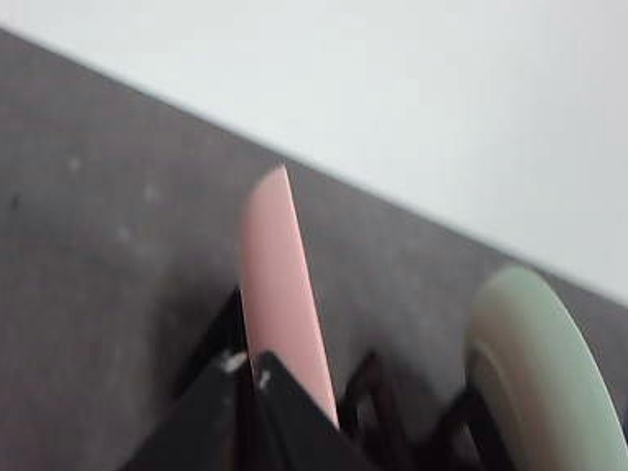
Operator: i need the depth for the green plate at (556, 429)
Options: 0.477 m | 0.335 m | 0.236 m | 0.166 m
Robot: 0.335 m
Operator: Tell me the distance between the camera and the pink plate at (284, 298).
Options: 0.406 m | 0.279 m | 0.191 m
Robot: 0.279 m
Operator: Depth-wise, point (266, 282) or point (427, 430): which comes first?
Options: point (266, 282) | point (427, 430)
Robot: point (266, 282)
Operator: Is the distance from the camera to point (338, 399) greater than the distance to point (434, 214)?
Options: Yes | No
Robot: No
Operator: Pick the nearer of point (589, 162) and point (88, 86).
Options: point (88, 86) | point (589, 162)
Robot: point (88, 86)
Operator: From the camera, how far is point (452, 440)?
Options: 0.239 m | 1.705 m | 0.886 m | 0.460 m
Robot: 0.460 m
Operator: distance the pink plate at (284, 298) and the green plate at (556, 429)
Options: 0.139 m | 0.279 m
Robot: 0.139 m
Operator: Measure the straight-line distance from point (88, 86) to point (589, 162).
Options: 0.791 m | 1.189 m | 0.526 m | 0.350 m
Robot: 0.526 m
